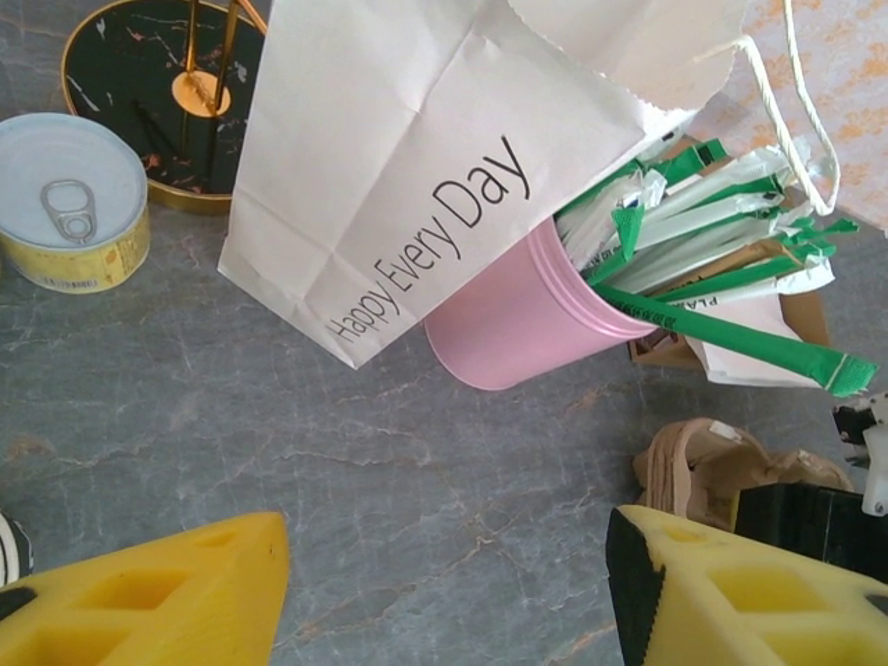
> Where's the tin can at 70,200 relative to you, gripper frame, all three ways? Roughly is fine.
Roughly 185 millimeters to the left, 15 millimeters up and 197 millimeters forward.
